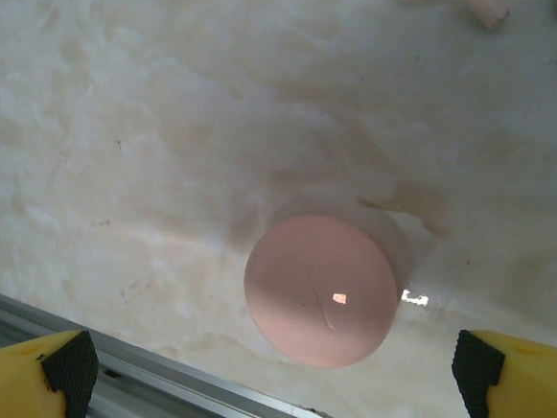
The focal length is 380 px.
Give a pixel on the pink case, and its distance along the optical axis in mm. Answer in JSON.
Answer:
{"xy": [320, 290], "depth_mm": 114}

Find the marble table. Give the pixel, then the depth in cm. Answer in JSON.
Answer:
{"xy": [111, 117], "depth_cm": 16.0}

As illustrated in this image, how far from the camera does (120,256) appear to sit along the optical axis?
0.174 m

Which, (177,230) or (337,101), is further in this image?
(177,230)

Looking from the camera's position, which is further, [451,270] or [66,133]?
[66,133]

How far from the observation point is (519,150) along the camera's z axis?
0.327 feet

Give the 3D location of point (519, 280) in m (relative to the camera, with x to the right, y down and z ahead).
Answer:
(0.067, 0.020, 0.105)

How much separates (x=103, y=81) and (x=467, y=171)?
145mm

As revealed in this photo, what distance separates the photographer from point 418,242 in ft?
0.378

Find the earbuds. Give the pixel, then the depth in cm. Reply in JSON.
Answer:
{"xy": [483, 1], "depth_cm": 9.4}

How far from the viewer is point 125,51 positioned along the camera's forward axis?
15.0 centimetres

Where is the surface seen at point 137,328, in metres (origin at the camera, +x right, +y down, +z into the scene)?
(-0.067, 0.057, 0.178)

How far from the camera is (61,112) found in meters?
0.173

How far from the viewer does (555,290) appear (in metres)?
0.102

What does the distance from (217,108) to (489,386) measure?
4.54 inches

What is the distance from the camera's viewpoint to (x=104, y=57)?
15.6 cm

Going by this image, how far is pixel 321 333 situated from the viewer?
0.381 ft

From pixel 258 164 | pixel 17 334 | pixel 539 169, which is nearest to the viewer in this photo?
pixel 539 169

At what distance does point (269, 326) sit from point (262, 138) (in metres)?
0.064

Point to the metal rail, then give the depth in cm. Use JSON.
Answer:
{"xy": [159, 377], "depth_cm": 17.9}

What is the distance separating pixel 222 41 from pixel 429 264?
0.331 feet
